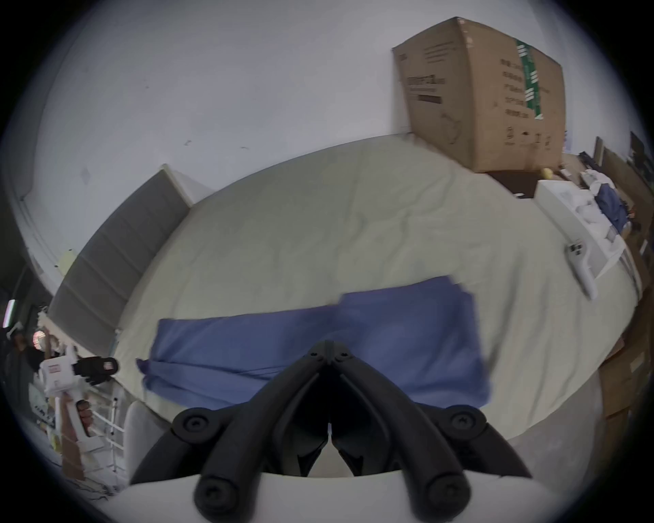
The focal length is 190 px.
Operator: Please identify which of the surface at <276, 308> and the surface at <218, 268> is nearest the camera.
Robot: surface at <276, 308>
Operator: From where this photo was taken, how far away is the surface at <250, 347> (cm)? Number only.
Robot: 28.6
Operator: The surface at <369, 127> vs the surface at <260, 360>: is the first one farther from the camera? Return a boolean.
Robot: True
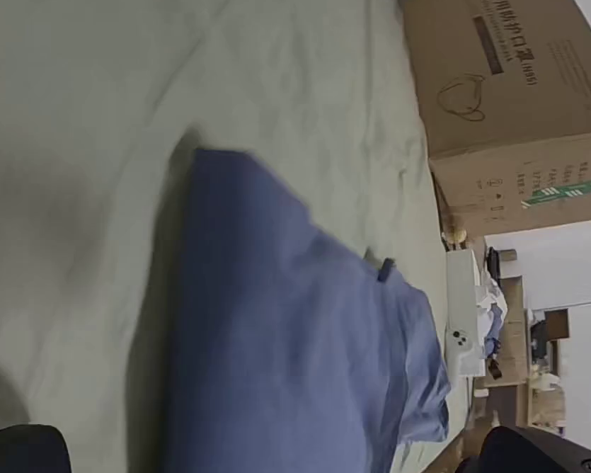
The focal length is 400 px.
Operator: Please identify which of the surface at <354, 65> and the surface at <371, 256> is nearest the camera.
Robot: surface at <371, 256>
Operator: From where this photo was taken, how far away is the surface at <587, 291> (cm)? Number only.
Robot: 253.8
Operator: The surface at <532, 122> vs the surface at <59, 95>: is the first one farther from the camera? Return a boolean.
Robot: True
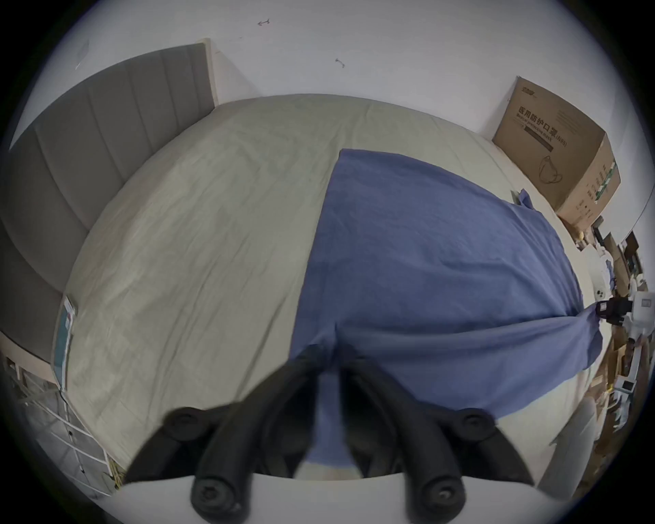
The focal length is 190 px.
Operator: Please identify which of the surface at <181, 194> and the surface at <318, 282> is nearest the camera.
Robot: surface at <318, 282>
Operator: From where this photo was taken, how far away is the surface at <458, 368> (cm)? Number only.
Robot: 13.6
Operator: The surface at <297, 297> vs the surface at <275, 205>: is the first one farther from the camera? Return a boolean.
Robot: False
